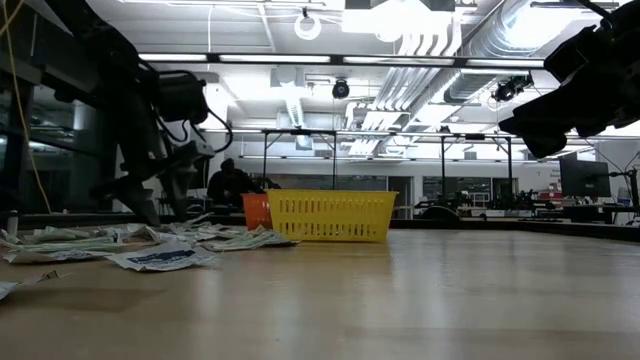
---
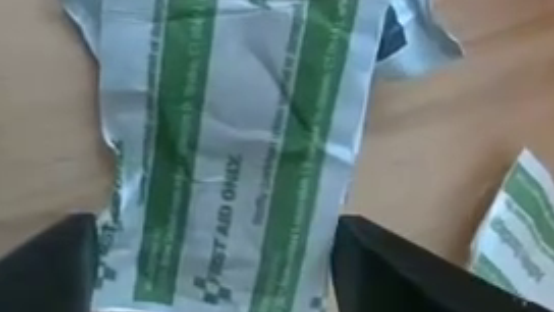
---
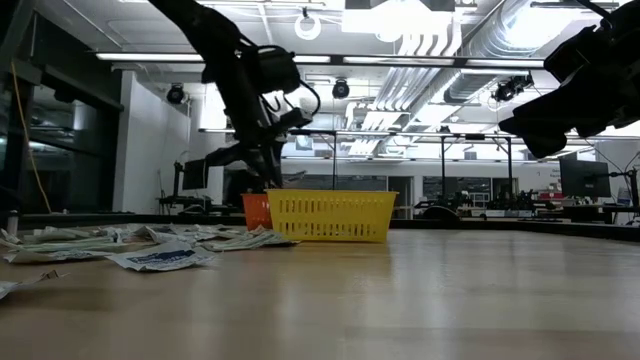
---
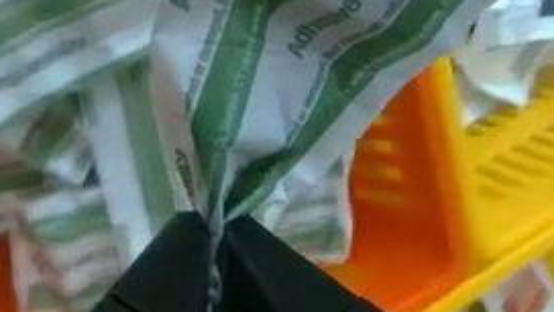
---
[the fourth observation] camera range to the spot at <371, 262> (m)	0.167
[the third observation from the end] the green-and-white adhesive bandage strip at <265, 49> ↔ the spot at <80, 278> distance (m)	0.040
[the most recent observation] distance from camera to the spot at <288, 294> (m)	0.077
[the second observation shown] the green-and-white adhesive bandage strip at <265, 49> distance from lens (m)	0.085
